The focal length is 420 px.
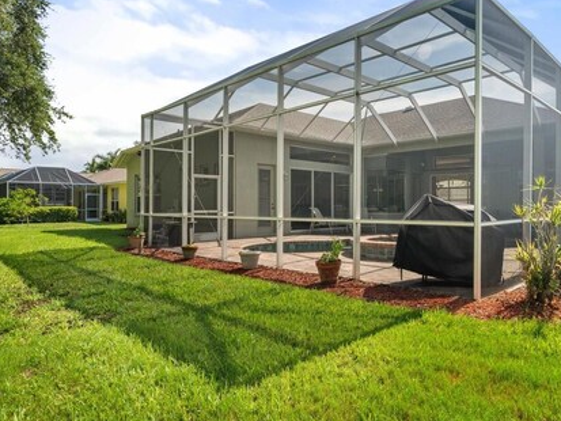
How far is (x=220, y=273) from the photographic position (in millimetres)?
7482

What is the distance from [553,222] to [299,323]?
3160 millimetres

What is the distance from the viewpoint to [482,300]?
16.0ft

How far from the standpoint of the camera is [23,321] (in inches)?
195

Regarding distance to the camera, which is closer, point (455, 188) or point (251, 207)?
point (455, 188)

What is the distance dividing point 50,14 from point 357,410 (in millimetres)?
15375

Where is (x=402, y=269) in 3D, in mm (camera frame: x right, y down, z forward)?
(1918, 915, 6387)

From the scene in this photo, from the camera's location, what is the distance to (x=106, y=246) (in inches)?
487

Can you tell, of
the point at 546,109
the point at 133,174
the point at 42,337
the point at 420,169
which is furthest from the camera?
the point at 133,174

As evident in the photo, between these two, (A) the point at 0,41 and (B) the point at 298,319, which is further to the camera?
(A) the point at 0,41

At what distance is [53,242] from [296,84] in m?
9.38

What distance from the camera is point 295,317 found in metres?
4.54

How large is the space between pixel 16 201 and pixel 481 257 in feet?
82.4

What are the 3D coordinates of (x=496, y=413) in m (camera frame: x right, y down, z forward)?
(1.27, 1.19, 2.37)

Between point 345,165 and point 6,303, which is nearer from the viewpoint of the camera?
point 6,303

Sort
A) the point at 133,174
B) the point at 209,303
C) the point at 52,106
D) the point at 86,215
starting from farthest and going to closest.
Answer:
the point at 86,215 → the point at 133,174 → the point at 52,106 → the point at 209,303

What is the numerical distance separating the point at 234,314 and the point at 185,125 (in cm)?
682

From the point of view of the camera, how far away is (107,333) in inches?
171

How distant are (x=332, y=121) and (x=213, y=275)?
706cm

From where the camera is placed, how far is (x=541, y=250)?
14.6 ft

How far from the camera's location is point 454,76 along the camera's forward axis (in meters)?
7.24

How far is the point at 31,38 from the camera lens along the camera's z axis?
13.3m

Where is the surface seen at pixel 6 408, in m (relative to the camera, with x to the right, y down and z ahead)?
(-1.69, 1.23, 2.95)
